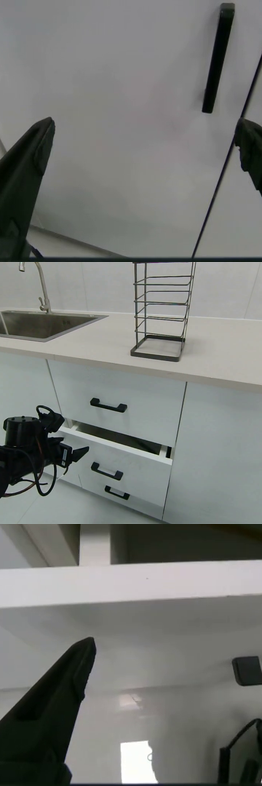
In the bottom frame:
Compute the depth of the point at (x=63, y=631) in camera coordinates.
0.137 m
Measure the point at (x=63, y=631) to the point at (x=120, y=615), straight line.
0.034 m
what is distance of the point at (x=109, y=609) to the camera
0.116 m
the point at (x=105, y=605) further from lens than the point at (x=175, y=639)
no
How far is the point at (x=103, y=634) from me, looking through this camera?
0.142 m
